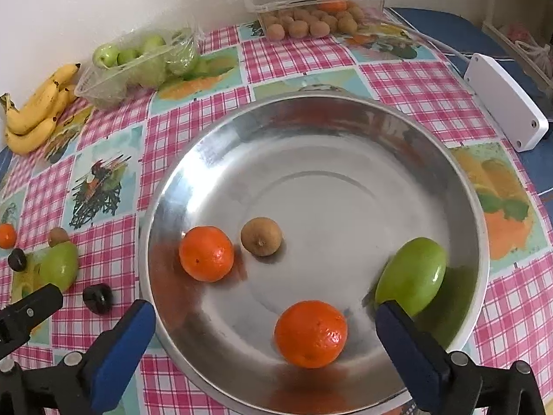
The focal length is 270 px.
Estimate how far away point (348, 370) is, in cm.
14.5
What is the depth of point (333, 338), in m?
0.130
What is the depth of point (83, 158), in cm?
28.6
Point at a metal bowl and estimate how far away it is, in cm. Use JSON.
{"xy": [350, 177], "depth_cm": 20.1}
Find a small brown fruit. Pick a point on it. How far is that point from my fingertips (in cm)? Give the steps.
Where the fingertips would meet: at (265, 300), depth ≈ 12.9 cm
Small brown fruit: at (261, 234), depth ≈ 17.1 cm
Forward = object depth − fingertip depth = 17.1 − 12.9 = 4.2 cm
Right of the fingertips ≈ -0.3 cm
Down from the fingertips ≈ -3.1 cm
Straight-line distance = √(forward² + right² + down²) = √(4.2² + (-0.3)² + (-3.1)²) = 5.2 cm
